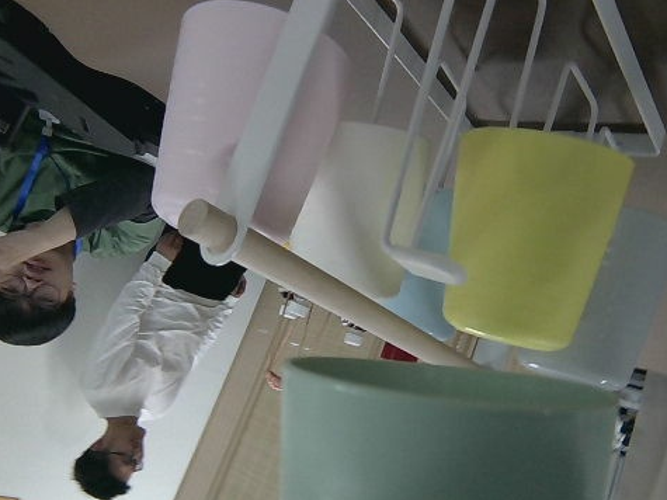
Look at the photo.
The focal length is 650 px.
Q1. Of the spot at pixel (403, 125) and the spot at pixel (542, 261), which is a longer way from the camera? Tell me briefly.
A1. Farther: the spot at pixel (403, 125)

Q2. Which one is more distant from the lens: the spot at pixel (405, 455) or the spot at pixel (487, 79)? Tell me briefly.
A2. The spot at pixel (487, 79) is further.

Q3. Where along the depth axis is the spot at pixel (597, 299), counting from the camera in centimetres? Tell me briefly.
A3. It's roughly 29.7 centimeters from the lens.

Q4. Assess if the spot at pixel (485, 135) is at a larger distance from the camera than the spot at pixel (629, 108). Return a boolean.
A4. False

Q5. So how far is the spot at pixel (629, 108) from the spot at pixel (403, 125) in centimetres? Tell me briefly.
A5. Approximately 17.8 centimeters.

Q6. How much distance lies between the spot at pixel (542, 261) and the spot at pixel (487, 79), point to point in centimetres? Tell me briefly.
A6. roughly 18.1 centimeters

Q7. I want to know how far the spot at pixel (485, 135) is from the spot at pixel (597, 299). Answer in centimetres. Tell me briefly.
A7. I'd say 9.8 centimeters.

